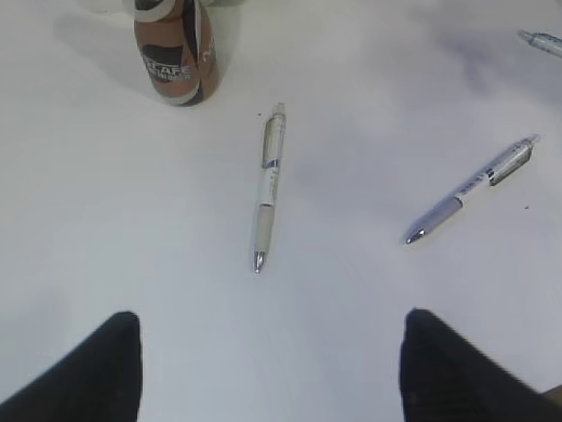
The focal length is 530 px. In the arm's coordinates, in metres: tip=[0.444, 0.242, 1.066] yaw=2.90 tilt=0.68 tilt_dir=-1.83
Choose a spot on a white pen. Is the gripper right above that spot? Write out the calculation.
White pen: pixel (273, 139)
Going straight down, the gripper lands at: (261, 371)
Error right in the image ≈ 0.009 m
Error up in the image ≈ 0.184 m
Image right, in the arm's axes = (cos(yaw), sin(yaw)) = (cos(2.90), sin(2.90)) = (-0.971, 0.239)
Image up, in the arm's axes = (-sin(yaw), cos(yaw)) = (-0.239, -0.971)
Move = error right × image right + error up × image up = 0.009 × (-0.971, 0.239) + 0.184 × (-0.239, -0.971) = (-0.053, -0.177) m
Goal = tip + move = (0.444, 0.242) + (-0.053, -0.177) = (0.391, 0.065) m
Length of the move = √((-0.053)² + (-0.177)²) = 0.185 m
Lined up (within 0.02 m)? 0.185 ≥ 0.02, so no
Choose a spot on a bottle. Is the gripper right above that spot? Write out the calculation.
Bottle: pixel (175, 41)
Going straight down, the gripper lands at: (261, 371)
Error right in the image ≈ -0.063 m
Error up in the image ≈ 0.219 m
Image right, in the arm's axes = (cos(yaw), sin(yaw)) = (cos(2.90), sin(2.90)) = (-0.971, 0.239)
Image up, in the arm's axes = (-sin(yaw), cos(yaw)) = (-0.239, -0.971)
Move = error right × image right + error up × image up = -0.063 × (-0.971, 0.239) + 0.219 × (-0.239, -0.971) = (0.009, -0.228) m
Goal = tip + move = (0.444, 0.242) + (0.009, -0.228) = (0.453, 0.014) m
Length of the move = √(0.009² + (-0.228)²) = 0.228 m
Lined up (within 0.02 m)? 0.228 ≥ 0.02, so no
